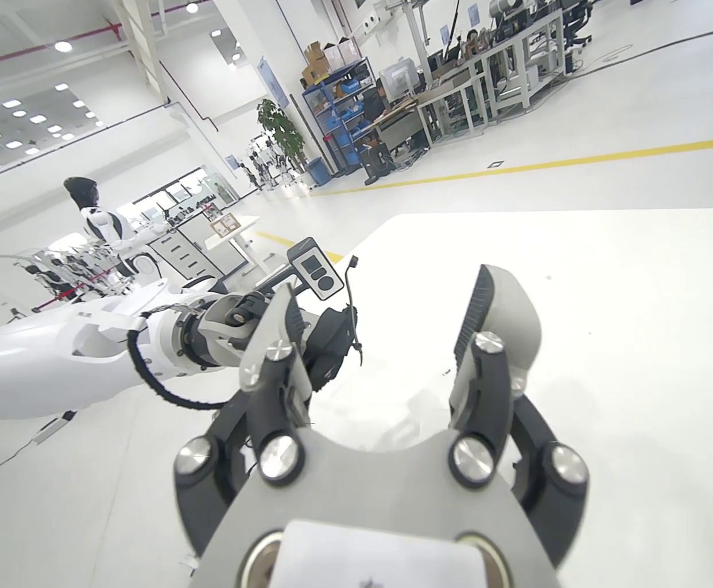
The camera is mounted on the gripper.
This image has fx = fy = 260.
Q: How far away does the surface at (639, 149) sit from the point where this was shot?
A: Close to 57.4 inches.
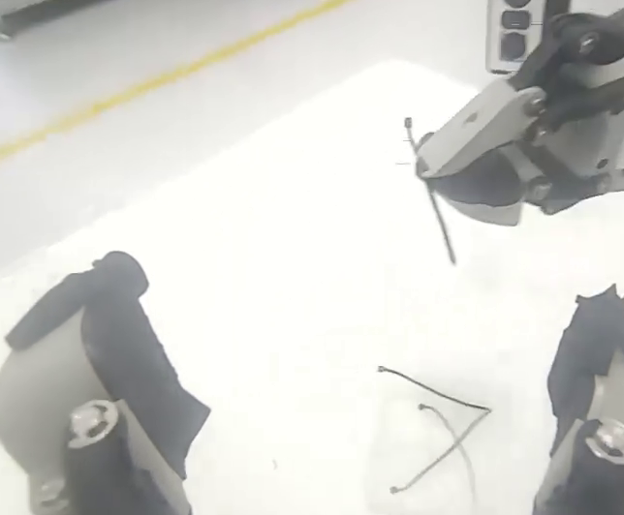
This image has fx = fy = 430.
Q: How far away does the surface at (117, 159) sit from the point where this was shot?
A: Close to 75.2 inches.
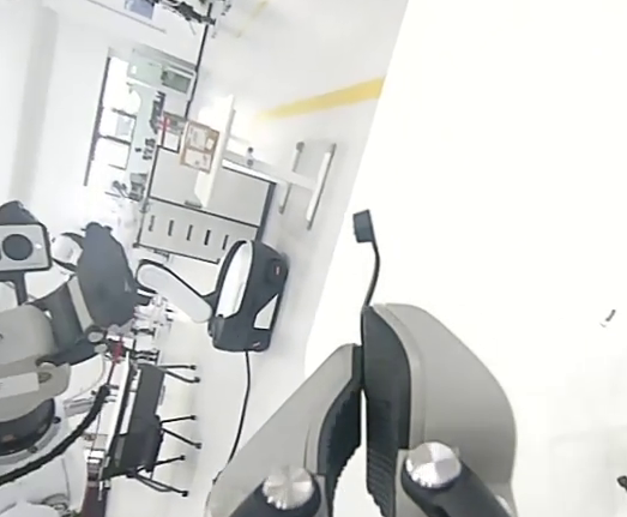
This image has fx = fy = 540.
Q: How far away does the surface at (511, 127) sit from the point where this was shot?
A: Close to 17.2 inches.
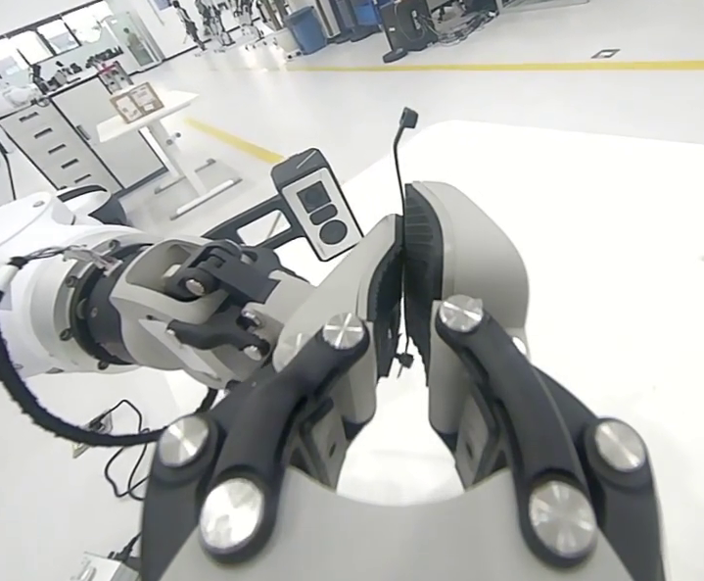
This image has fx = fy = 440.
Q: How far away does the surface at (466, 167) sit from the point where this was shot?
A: Close to 24.0 inches.
